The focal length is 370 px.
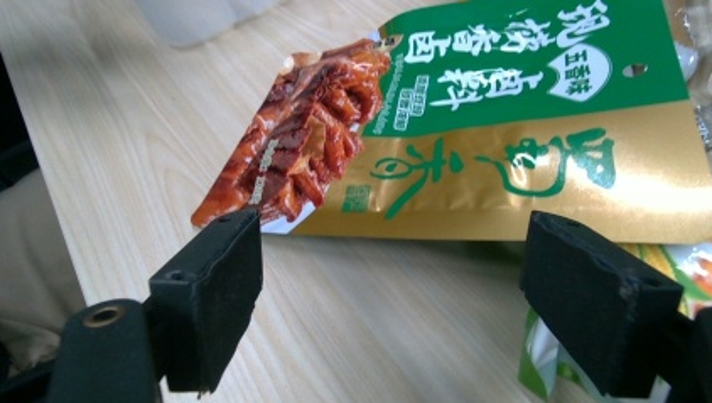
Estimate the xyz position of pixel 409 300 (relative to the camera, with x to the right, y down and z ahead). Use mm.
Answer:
(25, 47, 174)

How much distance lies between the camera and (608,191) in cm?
12.7

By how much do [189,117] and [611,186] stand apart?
10.04 inches

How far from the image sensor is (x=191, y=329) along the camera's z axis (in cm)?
6.6

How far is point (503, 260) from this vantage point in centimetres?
18.0

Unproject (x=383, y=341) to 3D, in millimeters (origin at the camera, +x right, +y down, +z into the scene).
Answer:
(13, 63, 165)

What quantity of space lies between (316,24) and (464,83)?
0.180 meters

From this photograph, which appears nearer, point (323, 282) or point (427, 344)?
point (427, 344)

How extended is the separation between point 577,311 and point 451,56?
158 millimetres

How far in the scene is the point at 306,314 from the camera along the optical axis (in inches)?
6.91

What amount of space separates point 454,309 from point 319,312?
6.4cm

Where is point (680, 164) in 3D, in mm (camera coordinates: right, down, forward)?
(109, -12, 122)

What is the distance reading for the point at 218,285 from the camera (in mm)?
72

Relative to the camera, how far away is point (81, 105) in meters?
0.282

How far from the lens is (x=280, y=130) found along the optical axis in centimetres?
22.0

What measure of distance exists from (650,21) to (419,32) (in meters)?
0.109

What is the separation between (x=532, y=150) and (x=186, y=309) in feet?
0.443

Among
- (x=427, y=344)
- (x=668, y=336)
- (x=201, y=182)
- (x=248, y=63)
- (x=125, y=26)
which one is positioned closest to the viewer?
(x=668, y=336)

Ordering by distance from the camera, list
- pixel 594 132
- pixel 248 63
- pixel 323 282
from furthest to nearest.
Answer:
pixel 248 63
pixel 323 282
pixel 594 132

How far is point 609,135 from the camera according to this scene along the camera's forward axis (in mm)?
137

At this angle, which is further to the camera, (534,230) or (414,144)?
(414,144)

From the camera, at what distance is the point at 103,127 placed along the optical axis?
0.265m
